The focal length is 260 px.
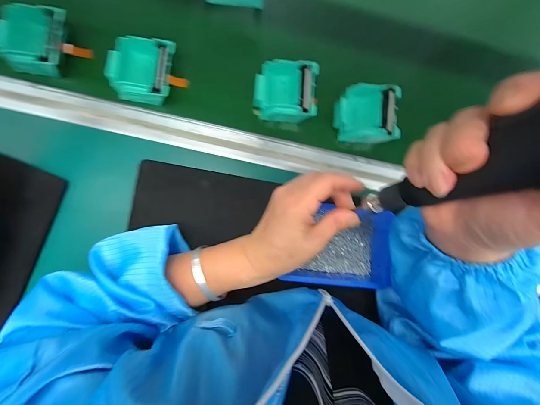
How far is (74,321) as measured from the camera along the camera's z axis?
0.794 ft

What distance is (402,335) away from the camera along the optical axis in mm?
296

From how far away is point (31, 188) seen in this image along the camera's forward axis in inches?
13.17

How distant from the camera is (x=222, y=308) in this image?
0.917ft

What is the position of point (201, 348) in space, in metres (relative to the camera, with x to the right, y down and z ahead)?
(-0.055, 0.117, 0.206)

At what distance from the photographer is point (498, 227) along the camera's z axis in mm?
163

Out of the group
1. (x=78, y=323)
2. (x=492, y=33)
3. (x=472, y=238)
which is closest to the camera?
(x=472, y=238)

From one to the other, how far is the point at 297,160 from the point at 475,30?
2.018ft

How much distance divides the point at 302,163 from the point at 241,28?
0.699ft

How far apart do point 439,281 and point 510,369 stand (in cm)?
12.1

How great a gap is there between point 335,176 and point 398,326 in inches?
7.67

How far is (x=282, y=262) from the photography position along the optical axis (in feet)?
0.834

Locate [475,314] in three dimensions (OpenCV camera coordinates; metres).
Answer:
(0.162, 0.088, 0.208)

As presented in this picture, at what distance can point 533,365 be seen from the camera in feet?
0.824

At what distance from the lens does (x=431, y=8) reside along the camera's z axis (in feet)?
2.228

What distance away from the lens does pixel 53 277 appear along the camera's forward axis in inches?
10.47

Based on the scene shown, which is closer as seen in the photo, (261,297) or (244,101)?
(261,297)

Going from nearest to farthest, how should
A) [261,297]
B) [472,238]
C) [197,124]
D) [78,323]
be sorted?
1. [472,238]
2. [78,323]
3. [261,297]
4. [197,124]

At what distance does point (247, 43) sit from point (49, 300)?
1.305 feet

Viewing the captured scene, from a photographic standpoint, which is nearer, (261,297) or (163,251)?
(163,251)

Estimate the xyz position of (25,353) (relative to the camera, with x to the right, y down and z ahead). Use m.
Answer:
(-0.182, 0.112, 0.190)

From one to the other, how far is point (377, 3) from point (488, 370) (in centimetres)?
90.1
